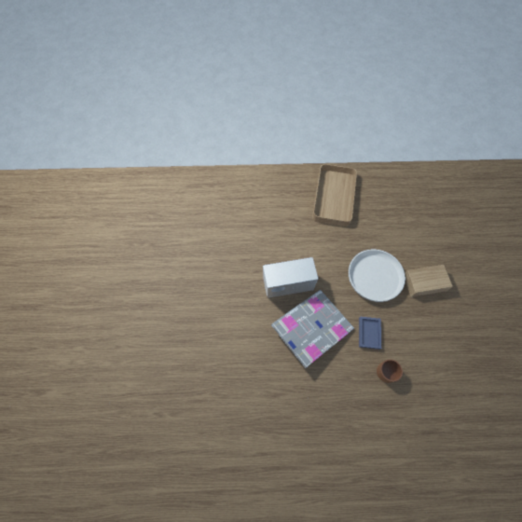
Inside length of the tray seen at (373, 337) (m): 0.063
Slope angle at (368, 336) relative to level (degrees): 0
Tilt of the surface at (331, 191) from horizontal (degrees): 0
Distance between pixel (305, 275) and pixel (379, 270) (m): 0.220
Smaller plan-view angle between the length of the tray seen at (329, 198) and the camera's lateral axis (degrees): 79
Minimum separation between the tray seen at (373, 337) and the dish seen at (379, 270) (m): 0.042
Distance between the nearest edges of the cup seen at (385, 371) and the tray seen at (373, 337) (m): 0.029
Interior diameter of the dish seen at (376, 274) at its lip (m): 0.137
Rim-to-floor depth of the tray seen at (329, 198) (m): 0.026
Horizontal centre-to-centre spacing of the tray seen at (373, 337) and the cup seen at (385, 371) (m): 0.096
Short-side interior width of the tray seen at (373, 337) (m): 0.040
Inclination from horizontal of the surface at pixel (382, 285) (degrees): 0
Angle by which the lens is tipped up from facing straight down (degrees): 24
